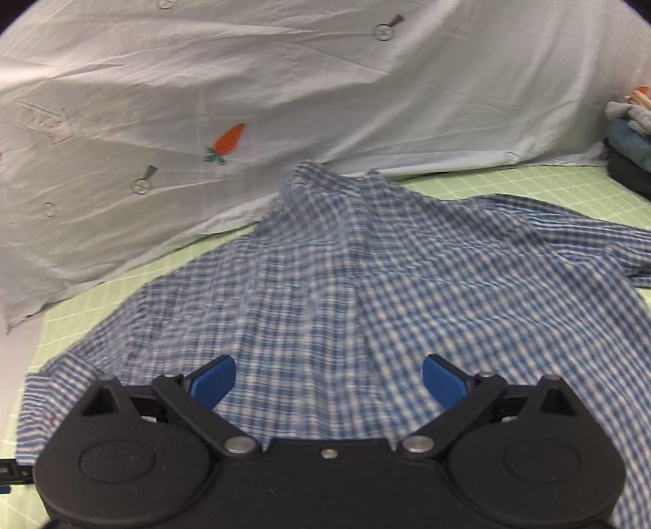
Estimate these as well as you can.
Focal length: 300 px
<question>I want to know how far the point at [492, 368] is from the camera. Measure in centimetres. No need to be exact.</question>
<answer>18 cm.</answer>
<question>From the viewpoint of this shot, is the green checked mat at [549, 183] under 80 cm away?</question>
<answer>Yes.</answer>
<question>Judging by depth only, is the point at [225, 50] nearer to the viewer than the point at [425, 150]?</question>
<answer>Yes.</answer>
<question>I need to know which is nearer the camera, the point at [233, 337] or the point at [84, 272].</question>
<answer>The point at [233, 337].</answer>
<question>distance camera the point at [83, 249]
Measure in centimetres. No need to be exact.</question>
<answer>38 cm.</answer>
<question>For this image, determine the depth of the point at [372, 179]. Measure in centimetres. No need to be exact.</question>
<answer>35 cm.</answer>
